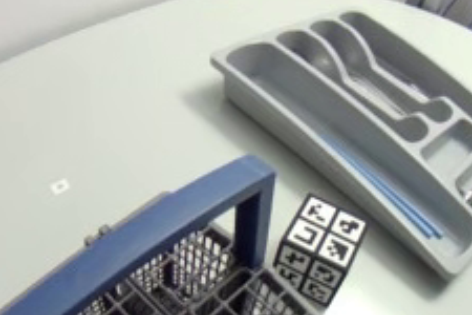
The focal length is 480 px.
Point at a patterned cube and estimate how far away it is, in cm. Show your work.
Position in the image: (322, 242)
Endpoints: (285, 233), (349, 265)
Apparent span = sqrt((349 - 285)**2 + (265 - 233)**2) = 72 px
True span ~ 5.7 cm
Distance from the camera = focal length * true span / apparent span = 480 * 5.7 / 72 = 38.0 cm
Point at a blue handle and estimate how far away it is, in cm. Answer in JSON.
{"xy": [238, 183], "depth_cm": 20.5}
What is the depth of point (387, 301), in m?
0.432
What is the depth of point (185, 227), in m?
0.183
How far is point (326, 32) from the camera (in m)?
0.628
